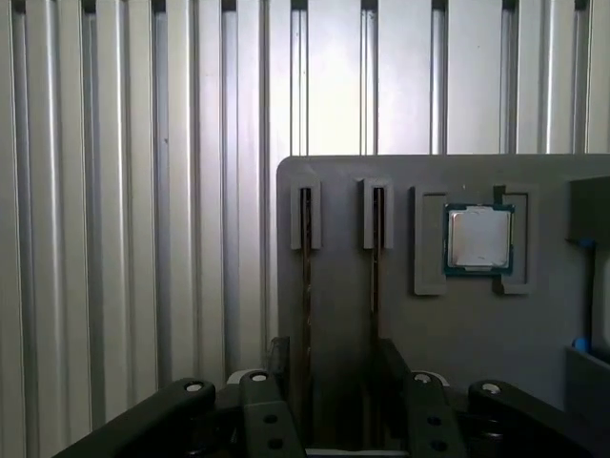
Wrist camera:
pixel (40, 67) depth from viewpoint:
0.21 meters
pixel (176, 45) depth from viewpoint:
0.21 meters
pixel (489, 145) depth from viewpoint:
0.21 meters
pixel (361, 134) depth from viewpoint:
0.21 meters
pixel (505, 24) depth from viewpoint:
0.21 meters
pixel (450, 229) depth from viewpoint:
0.20 meters
